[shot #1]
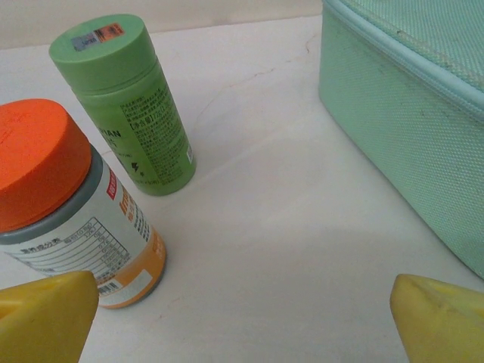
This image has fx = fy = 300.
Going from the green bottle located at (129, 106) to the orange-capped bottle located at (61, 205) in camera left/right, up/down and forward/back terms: 0.5 centimetres left, 4.8 centimetres down and 5.1 centimetres back.
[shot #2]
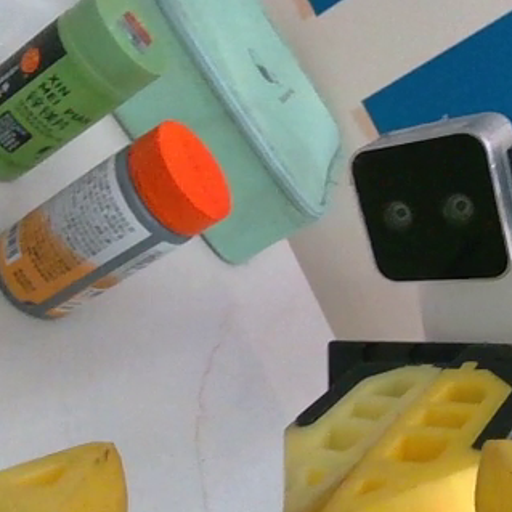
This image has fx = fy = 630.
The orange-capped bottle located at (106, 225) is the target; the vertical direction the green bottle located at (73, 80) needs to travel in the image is down.
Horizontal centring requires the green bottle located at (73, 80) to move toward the right.
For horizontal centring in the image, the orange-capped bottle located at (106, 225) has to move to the right.
